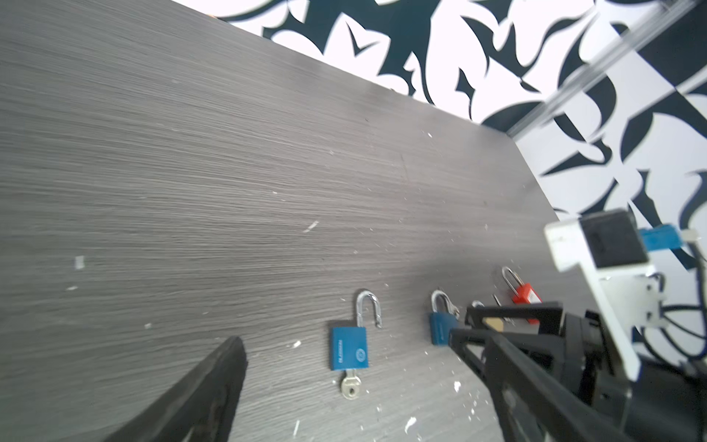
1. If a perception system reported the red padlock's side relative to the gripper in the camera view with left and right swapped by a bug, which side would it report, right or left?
left
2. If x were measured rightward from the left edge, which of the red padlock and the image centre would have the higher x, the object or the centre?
the object
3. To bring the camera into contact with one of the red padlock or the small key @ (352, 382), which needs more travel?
the red padlock
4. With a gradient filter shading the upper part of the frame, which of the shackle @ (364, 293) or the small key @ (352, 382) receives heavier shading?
the shackle
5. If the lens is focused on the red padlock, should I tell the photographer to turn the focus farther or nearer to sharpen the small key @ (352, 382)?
nearer
